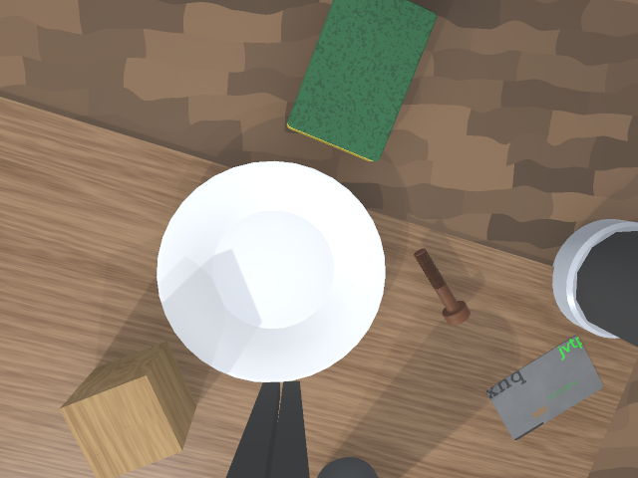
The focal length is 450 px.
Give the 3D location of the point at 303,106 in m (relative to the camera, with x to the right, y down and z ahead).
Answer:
(-0.010, -0.086, 0.292)

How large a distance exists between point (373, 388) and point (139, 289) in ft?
0.626

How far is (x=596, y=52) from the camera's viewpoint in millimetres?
330

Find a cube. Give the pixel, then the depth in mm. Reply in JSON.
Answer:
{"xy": [131, 412], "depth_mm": 278}

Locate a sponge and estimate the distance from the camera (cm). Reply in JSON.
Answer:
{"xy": [361, 74], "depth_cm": 29.2}

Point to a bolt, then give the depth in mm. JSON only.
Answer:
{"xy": [452, 306], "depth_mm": 332}

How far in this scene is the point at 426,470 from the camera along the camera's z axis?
1.208 feet

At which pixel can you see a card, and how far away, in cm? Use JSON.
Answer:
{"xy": [544, 387], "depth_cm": 36.6}

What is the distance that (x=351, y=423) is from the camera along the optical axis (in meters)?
0.355

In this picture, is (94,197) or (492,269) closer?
(94,197)

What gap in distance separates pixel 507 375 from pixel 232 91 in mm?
302

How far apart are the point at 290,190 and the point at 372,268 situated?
7.9 centimetres

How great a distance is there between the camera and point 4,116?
0.968 feet

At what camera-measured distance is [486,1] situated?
316mm

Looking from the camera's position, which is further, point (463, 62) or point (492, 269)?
point (492, 269)

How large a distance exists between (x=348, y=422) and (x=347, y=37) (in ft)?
0.920

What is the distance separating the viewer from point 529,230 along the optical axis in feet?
1.137

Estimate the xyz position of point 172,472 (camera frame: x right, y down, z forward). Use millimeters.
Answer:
(-112, 179, 346)

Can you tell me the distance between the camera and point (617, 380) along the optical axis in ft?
1.222

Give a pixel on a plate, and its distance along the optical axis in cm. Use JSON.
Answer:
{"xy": [270, 272], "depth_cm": 32.5}

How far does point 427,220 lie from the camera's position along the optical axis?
337mm
